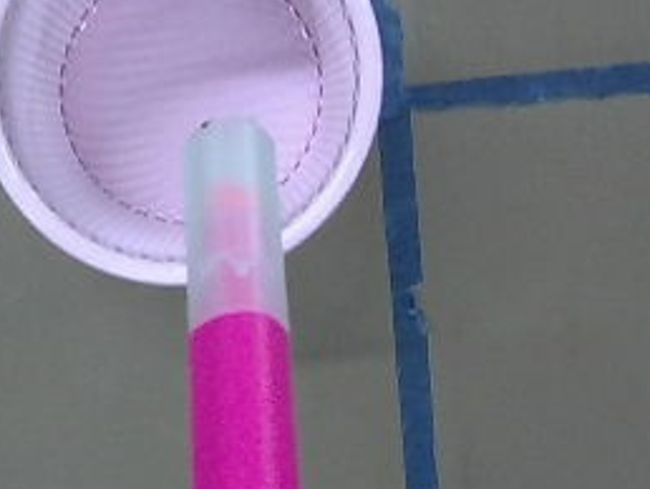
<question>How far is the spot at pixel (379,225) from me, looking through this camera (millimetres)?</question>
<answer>around 362 millimetres</answer>
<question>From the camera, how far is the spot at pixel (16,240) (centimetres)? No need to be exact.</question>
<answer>around 35 centimetres</answer>
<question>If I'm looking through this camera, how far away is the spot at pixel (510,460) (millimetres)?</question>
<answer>around 374 millimetres</answer>
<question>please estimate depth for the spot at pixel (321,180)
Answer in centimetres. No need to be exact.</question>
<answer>around 27 centimetres</answer>
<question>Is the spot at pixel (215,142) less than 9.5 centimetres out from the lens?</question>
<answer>no</answer>
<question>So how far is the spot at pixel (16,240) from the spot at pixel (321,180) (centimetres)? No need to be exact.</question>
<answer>around 13 centimetres</answer>
